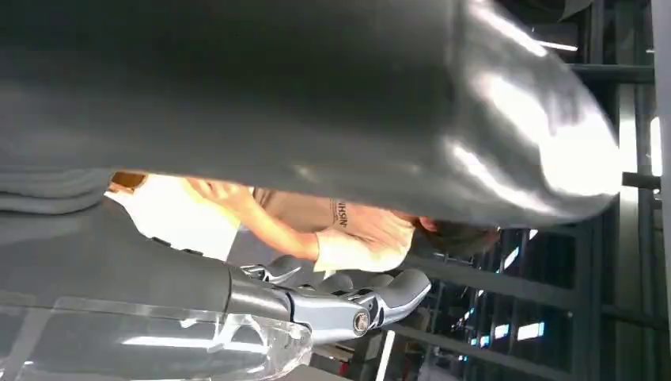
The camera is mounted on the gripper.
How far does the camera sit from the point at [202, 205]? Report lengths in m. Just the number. 0.596
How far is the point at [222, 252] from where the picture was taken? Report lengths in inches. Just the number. 25.8
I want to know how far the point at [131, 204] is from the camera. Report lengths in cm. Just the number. 47.9
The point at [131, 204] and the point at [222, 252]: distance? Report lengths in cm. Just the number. 21.3
